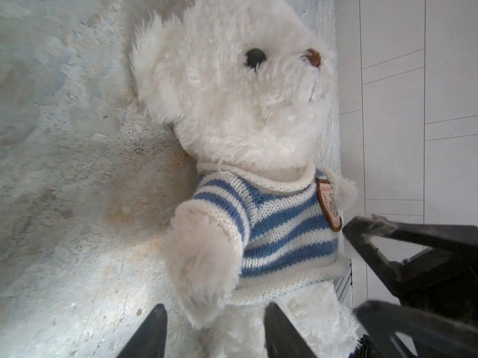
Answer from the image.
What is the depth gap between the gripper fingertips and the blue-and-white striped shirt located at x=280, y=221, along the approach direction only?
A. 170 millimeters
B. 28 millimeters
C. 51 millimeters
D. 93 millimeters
C
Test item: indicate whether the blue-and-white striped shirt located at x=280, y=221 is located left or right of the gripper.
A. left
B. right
B
